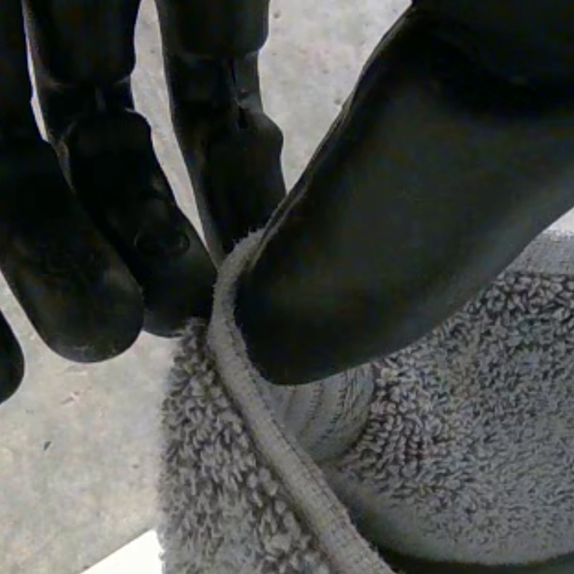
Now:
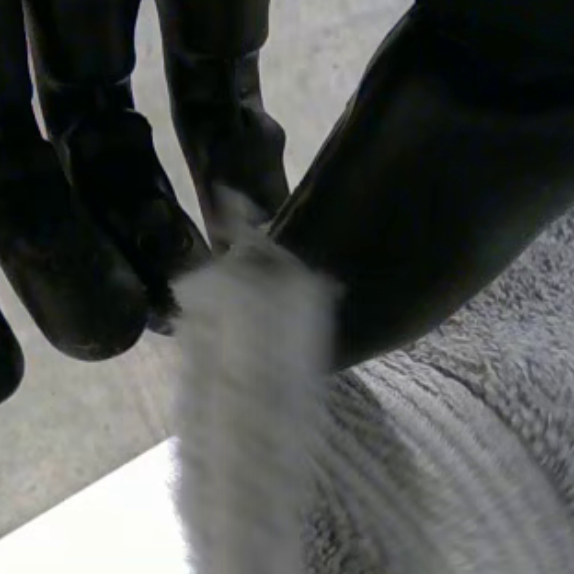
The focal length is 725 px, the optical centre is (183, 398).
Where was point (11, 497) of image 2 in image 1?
[156, 489]
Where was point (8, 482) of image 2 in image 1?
[152, 474]
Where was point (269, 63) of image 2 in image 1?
hidden
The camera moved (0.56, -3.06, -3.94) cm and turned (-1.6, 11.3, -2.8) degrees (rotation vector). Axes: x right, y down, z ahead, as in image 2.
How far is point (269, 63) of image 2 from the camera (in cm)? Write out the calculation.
In image 1: hidden, so can't triangulate
Depth by eye ≈ 72.9 cm
